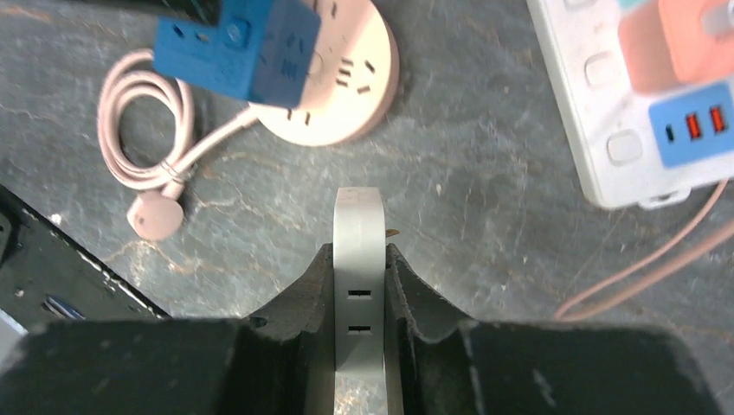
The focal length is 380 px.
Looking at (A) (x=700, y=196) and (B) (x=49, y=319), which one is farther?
(B) (x=49, y=319)

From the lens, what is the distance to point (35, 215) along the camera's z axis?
35.3 centimetres

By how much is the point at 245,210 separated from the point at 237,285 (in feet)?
0.21

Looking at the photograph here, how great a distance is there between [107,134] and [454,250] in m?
0.28

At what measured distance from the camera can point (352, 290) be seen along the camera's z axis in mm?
118

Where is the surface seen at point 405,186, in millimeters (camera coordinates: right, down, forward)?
(28, -15, 257)

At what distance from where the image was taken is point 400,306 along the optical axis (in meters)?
0.09

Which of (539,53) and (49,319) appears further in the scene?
(49,319)

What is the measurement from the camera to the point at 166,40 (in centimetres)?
18.6

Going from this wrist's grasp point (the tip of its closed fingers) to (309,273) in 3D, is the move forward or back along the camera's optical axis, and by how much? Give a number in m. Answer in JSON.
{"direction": "back", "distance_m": 0.039}

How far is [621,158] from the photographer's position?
194 millimetres

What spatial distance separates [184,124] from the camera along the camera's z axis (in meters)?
0.27

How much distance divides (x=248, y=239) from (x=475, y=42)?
21.5cm

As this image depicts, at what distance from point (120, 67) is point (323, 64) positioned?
0.18m

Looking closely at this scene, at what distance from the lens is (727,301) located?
0.725 feet

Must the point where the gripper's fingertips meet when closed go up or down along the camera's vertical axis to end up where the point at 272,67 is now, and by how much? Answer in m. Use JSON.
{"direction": "up", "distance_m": 0.089}

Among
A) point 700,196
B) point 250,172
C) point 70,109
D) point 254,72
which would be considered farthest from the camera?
point 70,109

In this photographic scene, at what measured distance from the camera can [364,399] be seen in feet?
0.97

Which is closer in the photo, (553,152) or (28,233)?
(553,152)

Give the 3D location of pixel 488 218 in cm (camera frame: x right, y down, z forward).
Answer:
(8.2, 0.6, 24.7)

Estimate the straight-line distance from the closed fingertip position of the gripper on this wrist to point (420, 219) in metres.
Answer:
0.12

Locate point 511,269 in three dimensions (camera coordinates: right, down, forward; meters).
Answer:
(0.098, 0.040, 0.249)

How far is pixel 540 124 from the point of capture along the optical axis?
0.753 feet

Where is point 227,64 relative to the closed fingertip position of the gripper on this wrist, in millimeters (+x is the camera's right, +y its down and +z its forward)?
(-65, -86, 30)

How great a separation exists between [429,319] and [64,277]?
0.41 m

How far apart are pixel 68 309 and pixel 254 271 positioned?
21.0 cm

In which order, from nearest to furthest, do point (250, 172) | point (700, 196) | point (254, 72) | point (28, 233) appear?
point (254, 72)
point (700, 196)
point (250, 172)
point (28, 233)
